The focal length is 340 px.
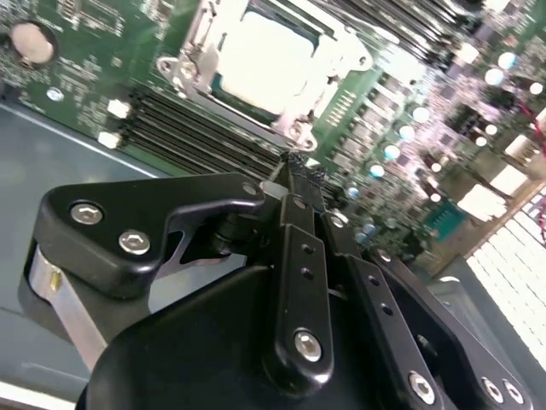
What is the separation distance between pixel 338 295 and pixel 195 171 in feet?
0.498

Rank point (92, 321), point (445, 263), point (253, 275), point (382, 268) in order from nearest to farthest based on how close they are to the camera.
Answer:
1. point (92, 321)
2. point (253, 275)
3. point (382, 268)
4. point (445, 263)

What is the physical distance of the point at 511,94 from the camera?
0.592 feet

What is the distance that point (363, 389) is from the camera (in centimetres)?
6.7

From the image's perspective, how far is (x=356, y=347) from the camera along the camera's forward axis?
7.6cm

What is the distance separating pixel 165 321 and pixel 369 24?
176 millimetres

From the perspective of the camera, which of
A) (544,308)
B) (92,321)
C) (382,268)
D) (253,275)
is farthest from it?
(544,308)

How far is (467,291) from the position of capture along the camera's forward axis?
197 mm

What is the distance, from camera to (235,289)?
0.254ft

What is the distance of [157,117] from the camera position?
0.654 feet

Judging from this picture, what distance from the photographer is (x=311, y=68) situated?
18.1 cm

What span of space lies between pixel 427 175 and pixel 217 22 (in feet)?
0.515

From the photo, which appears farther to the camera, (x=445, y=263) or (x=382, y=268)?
(x=445, y=263)

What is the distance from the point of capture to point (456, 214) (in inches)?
8.82

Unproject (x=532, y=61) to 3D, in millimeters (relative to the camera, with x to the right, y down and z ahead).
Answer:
(144, -78, 184)

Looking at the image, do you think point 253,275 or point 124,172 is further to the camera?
point 124,172

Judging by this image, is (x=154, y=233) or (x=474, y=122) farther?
(x=474, y=122)

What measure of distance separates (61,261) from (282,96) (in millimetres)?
147

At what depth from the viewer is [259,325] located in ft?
0.234

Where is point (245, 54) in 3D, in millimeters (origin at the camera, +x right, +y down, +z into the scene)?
(-14, -78, 177)

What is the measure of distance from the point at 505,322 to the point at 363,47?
161 mm

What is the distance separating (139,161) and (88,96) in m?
0.047

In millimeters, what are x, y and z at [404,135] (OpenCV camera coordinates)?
(78, -40, 199)
